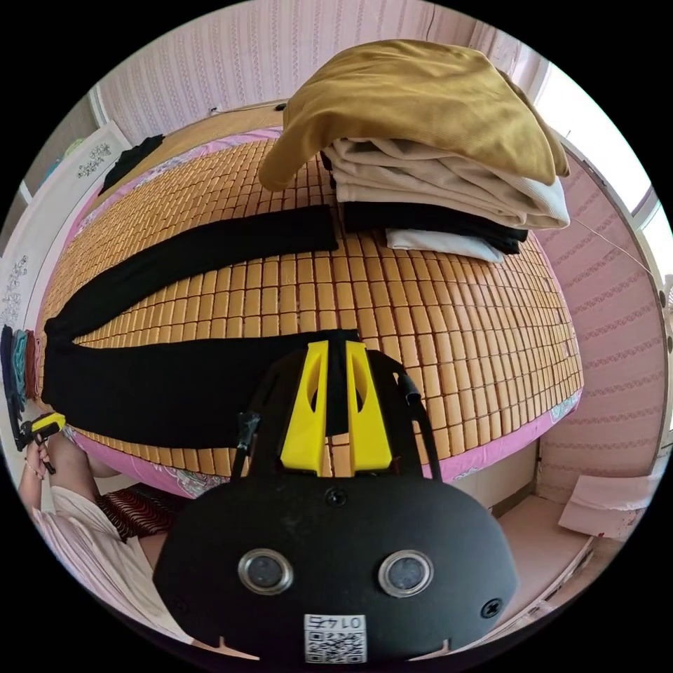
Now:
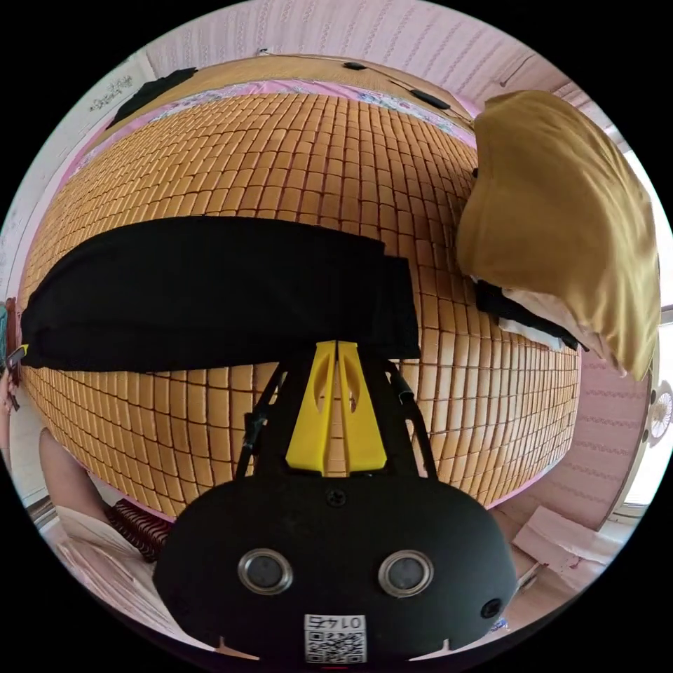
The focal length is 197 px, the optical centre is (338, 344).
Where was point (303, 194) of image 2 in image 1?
[224, 212]
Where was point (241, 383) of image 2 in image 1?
[178, 319]
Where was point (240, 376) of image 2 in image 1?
[178, 315]
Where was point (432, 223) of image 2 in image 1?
[313, 199]
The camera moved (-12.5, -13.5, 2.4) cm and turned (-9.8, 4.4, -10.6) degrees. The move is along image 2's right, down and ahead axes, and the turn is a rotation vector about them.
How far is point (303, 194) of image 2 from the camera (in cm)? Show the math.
Match in image 1: (224, 212)
Lens distortion: too large to triangulate
Estimated depth ≈ 17.3 cm
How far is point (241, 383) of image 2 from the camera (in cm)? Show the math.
Match in image 1: (178, 319)
Lens distortion: too large to triangulate
Estimated depth ≈ 15.0 cm
